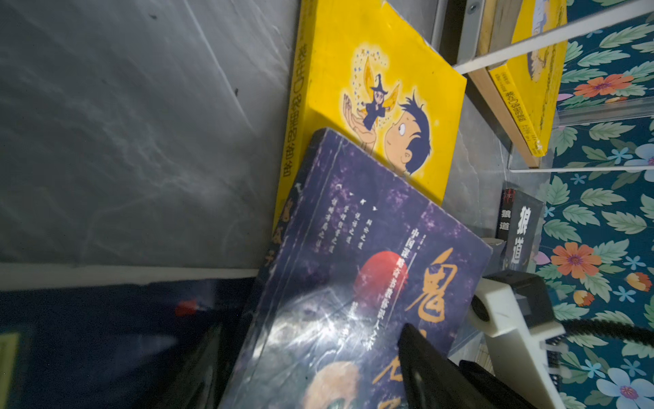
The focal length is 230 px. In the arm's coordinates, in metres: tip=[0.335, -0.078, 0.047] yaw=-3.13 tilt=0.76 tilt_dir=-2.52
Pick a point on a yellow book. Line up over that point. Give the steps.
Yellow book: pixel (373, 84)
Where the gripper would land: (304, 333)
Error right in the image: about 0.057 m
Error up in the image: about 0.115 m
Image right, in the arm's axes = (cos(yaw), sin(yaw)) = (cos(-3.13), sin(-3.13)) = (-1.000, -0.012)
Image up, in the arm's axes = (-sin(yaw), cos(yaw)) = (0.012, -1.000)
Move = error right * image right + error up * image up = 0.057 * (-1.000, -0.012) + 0.115 * (0.012, -1.000) = (-0.056, -0.116) m
Target = tip + move = (0.335, -0.078) + (-0.056, -0.116) = (0.279, -0.194) m
Distance to move = sqrt((-0.056)^2 + (-0.116)^2) = 0.129 m
Lined up to begin with (within 0.02 m)? 0.129 >= 0.02, so no
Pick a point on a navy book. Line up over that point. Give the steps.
Navy book: pixel (373, 261)
Where the gripper would land: (304, 333)
Error right in the image: about 0.036 m
Error up in the image: about 0.025 m
Image right, in the arm's axes = (cos(yaw), sin(yaw)) = (cos(-3.13), sin(-3.13)) = (-1.000, -0.012)
Image up, in the arm's axes = (-sin(yaw), cos(yaw)) = (0.012, -1.000)
Move = error right * image right + error up * image up = 0.036 * (-1.000, -0.012) + 0.025 * (0.012, -1.000) = (-0.036, -0.025) m
Target = tip + move = (0.335, -0.078) + (-0.036, -0.025) = (0.299, -0.103) m
Distance to move = sqrt((-0.036)^2 + (-0.025)^2) = 0.044 m
Lined up to begin with (within 0.02 m)? 0.044 >= 0.02, so no
